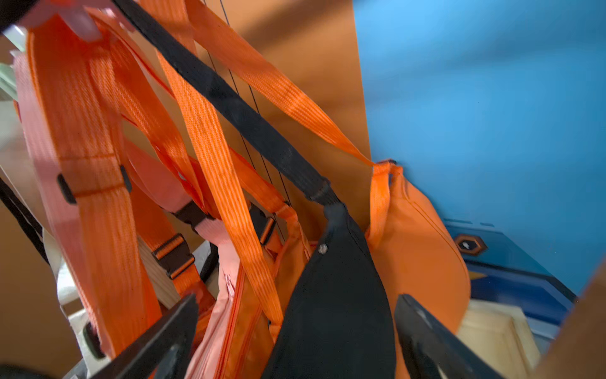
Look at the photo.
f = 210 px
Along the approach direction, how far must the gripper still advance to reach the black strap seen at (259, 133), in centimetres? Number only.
9.6

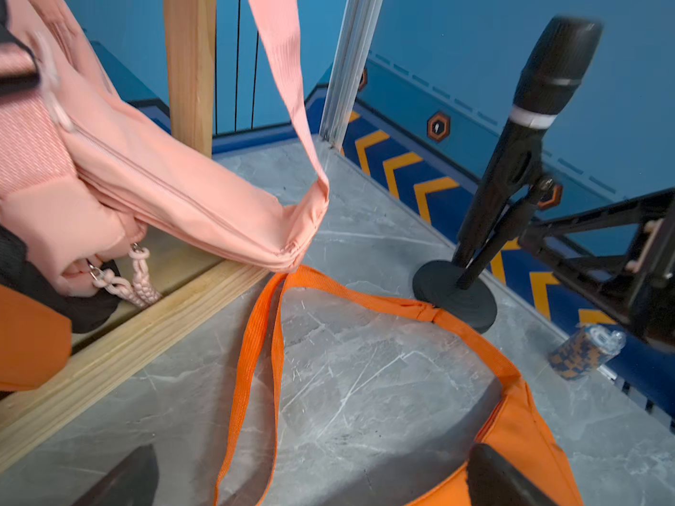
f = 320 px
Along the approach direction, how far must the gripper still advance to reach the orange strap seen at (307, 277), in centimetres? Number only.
28.5

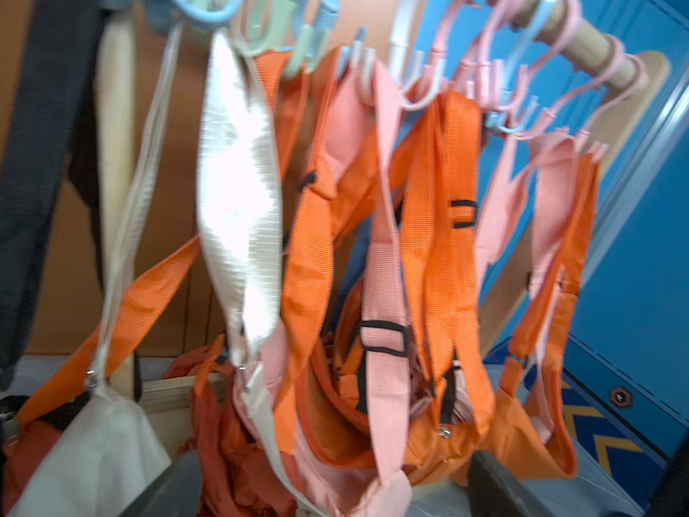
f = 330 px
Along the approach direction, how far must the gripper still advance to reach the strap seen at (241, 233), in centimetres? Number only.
14.0

